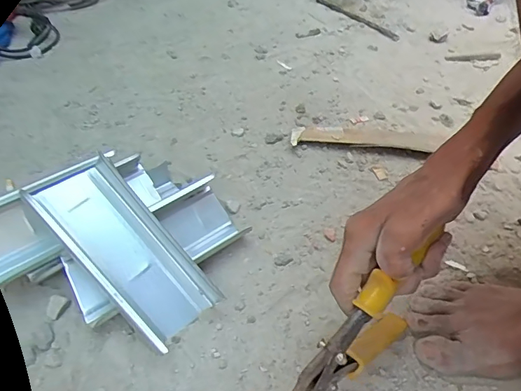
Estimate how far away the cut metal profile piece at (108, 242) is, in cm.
43.1
